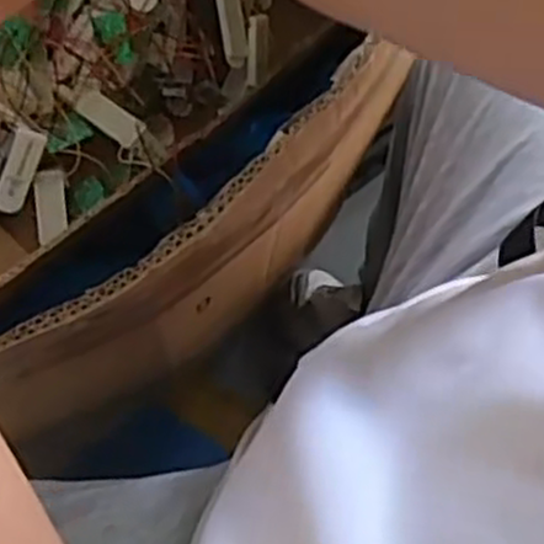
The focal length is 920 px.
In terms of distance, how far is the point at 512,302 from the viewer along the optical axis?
35.7 cm

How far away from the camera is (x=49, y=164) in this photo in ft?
2.129

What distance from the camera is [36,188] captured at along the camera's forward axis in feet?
2.113

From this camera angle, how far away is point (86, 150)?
0.644 m

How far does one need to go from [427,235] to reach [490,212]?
4.6cm

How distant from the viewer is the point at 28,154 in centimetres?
62.8

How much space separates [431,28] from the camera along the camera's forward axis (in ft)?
1.309

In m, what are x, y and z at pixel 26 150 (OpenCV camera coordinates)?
(-0.170, -0.083, 0.626)

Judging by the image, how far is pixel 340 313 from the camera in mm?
1070

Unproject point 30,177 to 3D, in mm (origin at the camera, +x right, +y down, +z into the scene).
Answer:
(-169, -65, 631)

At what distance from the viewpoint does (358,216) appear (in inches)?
45.96

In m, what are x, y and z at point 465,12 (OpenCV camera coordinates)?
(0.080, -0.108, 0.391)

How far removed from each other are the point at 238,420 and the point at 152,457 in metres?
0.138

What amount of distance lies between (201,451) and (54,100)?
0.497m

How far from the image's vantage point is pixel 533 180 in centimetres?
61.8

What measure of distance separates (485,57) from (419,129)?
0.266 meters
